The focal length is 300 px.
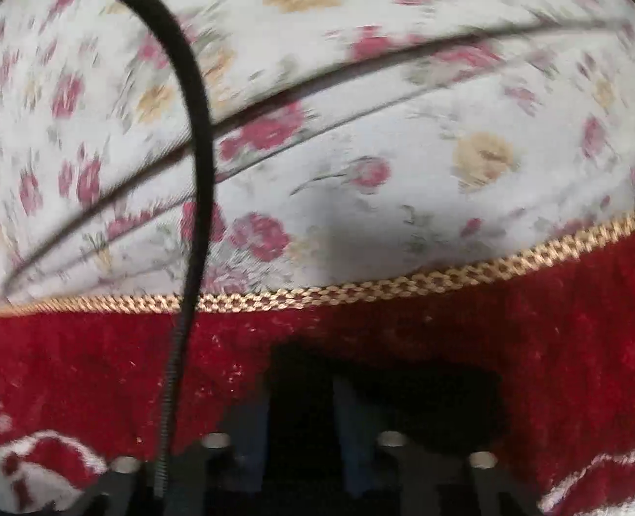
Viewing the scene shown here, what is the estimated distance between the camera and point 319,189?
0.117 meters

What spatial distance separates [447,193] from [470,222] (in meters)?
0.018

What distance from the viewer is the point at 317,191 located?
4.61 inches

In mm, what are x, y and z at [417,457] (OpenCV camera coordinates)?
(30, 55, 68)

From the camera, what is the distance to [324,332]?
0.134 m

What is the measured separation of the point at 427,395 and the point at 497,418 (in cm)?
3.5

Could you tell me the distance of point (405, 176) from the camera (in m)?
0.111

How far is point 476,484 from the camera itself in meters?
0.055

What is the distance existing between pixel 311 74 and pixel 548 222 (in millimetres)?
118

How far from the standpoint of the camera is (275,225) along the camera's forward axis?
12.6 cm

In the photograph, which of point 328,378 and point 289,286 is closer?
point 328,378

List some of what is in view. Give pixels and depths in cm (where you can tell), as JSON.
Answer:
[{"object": "black pant leg", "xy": [440, 394], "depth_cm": 10.9}, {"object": "black cable", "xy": [204, 155]}]

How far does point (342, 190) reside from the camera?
0.382ft

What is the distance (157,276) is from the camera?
145mm

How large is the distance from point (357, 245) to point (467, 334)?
6.2cm

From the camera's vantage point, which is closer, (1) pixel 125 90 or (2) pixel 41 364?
(1) pixel 125 90

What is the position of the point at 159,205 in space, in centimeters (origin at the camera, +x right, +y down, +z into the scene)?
(-6.9, -2.6, 12.0)

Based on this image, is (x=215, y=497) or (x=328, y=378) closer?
(x=215, y=497)
